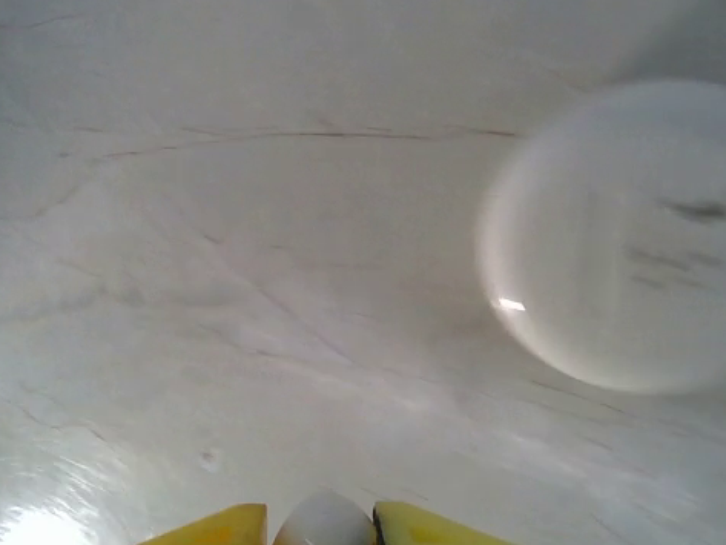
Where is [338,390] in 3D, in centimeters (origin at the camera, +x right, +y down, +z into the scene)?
(-0.6, 2.8, 14.0)

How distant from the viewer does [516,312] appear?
0.101m

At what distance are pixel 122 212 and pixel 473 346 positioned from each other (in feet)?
0.302

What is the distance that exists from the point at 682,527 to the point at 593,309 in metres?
0.057

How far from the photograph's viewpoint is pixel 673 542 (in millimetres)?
122

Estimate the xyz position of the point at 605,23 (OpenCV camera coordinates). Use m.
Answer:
(0.040, -0.042, 0.107)

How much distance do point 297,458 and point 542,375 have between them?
0.063 metres

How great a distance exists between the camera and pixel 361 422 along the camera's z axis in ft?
0.458

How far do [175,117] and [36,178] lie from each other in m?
0.049

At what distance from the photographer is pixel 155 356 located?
156 mm

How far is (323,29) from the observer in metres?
0.123

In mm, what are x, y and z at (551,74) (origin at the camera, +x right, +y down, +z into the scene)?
(33, -35, 111)

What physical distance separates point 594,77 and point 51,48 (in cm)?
12.4

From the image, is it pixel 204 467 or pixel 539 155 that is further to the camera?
pixel 204 467

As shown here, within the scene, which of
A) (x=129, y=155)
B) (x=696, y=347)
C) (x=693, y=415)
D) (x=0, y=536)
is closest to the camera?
(x=696, y=347)

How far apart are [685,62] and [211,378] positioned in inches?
4.72

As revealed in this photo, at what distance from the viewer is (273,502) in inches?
6.06

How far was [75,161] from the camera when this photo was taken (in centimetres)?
15.1

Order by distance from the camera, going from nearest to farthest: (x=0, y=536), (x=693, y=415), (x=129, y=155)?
(x=693, y=415), (x=129, y=155), (x=0, y=536)

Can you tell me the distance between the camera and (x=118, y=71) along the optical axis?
14.1 cm

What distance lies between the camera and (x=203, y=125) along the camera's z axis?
13.6cm

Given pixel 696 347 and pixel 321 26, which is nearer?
pixel 696 347

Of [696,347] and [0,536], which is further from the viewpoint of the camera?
[0,536]
